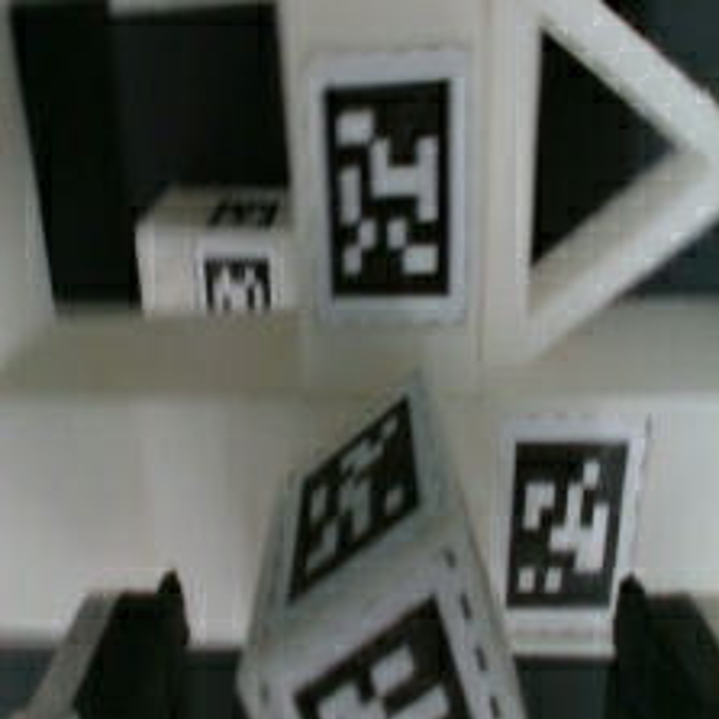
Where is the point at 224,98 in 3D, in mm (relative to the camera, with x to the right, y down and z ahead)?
(-47, -51, 176)

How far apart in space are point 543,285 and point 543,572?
3.3 cm

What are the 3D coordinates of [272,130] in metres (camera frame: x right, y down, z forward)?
(-0.030, -0.045, 0.178)

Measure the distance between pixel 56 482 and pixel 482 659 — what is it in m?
0.09

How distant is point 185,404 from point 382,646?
0.06 m

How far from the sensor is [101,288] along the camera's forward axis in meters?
0.19

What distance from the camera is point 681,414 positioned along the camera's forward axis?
0.312 feet

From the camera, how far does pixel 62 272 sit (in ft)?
0.62

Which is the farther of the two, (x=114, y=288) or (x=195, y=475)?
(x=114, y=288)

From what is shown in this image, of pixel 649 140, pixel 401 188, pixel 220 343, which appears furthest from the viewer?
pixel 649 140

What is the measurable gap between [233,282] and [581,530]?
0.11 metres

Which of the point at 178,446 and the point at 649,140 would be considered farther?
the point at 649,140

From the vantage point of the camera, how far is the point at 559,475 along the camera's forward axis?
98mm

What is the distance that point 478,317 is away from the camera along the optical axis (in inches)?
3.80

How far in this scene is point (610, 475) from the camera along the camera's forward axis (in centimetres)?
9.8

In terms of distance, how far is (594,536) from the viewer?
10.0 centimetres

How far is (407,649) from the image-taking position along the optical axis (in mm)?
69
